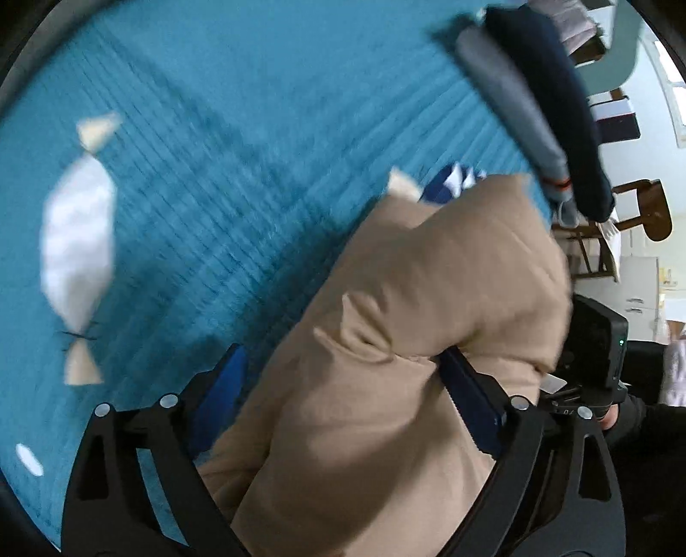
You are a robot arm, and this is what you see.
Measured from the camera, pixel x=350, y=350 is 9.4 cm away.
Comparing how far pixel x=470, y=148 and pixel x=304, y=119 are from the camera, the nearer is pixel x=304, y=119.
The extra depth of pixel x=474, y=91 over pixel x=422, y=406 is 13.8 cm.
